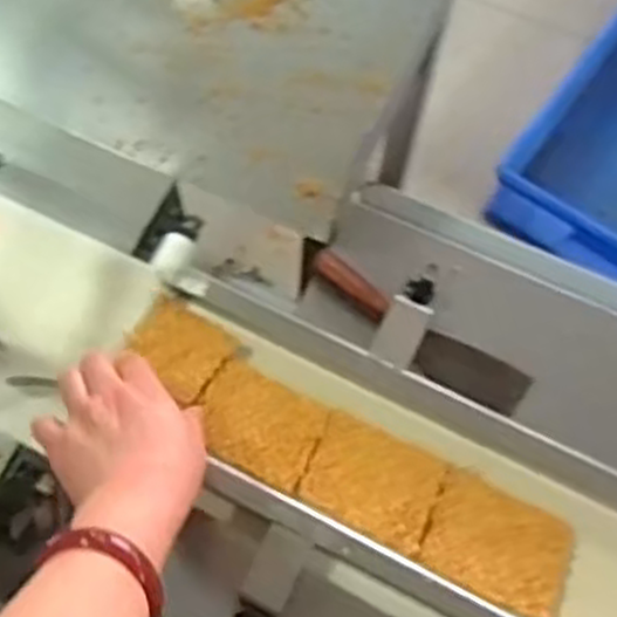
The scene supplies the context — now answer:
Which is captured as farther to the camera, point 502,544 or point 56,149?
point 56,149

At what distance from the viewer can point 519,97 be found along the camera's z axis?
1.600 metres

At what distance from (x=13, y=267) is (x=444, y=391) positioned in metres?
0.337

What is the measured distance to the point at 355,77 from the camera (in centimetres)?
80.3

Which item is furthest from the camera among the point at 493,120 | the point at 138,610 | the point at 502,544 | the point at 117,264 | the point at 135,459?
the point at 493,120

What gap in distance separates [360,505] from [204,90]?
378 millimetres

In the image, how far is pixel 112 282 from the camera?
70.7 cm

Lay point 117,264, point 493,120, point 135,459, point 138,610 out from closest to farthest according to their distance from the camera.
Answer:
point 138,610 < point 135,459 < point 117,264 < point 493,120

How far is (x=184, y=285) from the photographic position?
0.695 m

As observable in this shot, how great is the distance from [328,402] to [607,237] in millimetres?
822

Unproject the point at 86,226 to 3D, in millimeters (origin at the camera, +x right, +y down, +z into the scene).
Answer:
(-176, -64, 714)

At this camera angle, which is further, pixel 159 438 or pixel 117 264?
pixel 117 264

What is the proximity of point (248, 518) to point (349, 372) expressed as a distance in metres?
0.125

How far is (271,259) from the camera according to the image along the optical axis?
0.737 m

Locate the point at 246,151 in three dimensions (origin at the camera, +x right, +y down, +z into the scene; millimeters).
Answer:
(-53, -134, 776)

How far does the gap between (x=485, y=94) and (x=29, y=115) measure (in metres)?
0.999

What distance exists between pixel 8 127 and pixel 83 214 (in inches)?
5.02

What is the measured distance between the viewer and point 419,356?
0.703 metres

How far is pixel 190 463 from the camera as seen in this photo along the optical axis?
57.1 cm

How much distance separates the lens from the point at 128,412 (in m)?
0.581

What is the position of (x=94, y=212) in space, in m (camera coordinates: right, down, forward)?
(-0.172, -0.076, 0.722)

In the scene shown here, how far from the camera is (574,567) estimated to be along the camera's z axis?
653mm
